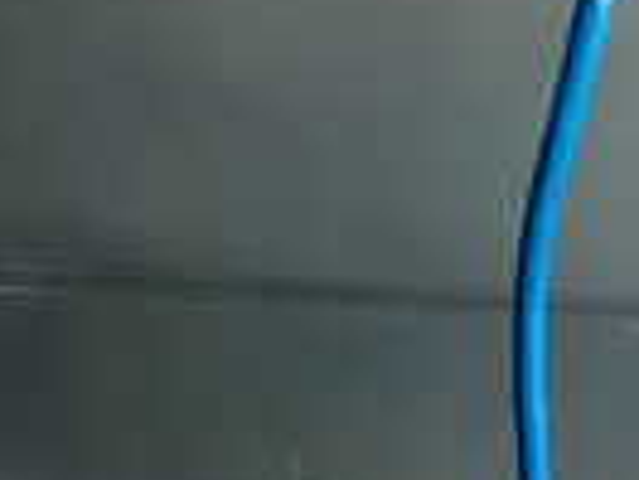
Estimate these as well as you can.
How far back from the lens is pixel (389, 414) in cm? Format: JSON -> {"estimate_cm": 21.0}
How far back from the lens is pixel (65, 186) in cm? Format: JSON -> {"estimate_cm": 21.9}
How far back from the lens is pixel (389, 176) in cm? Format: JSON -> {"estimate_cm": 20.4}
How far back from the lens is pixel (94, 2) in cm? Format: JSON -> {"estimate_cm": 21.3}
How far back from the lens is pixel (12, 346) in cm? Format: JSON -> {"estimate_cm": 22.6}
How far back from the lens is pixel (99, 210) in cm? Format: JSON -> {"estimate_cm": 21.8}
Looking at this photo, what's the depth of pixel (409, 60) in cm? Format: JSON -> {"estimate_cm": 20.0}
